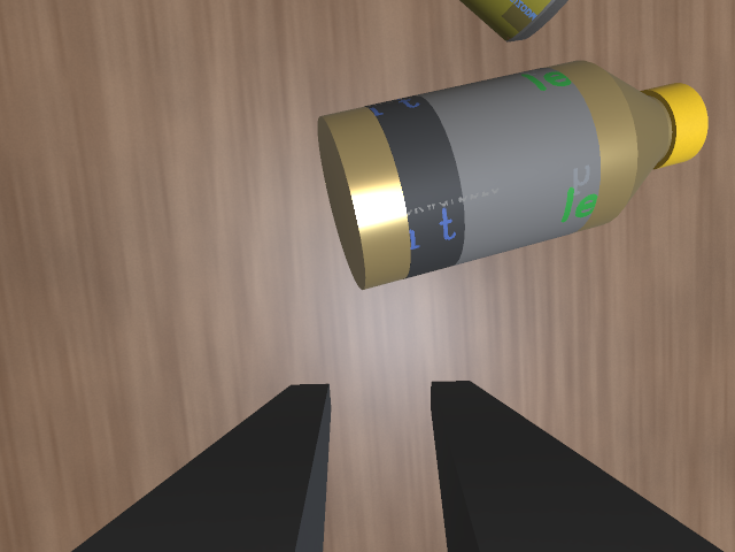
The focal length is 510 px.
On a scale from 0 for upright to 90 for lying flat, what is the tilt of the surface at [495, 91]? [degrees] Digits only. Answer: 38
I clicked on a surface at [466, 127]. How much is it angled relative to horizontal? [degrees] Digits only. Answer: 27
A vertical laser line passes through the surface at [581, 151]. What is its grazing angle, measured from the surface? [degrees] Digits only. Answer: 87
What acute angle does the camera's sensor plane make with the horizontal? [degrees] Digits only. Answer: 12
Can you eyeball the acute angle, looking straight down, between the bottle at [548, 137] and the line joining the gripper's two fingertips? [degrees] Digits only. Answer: 12
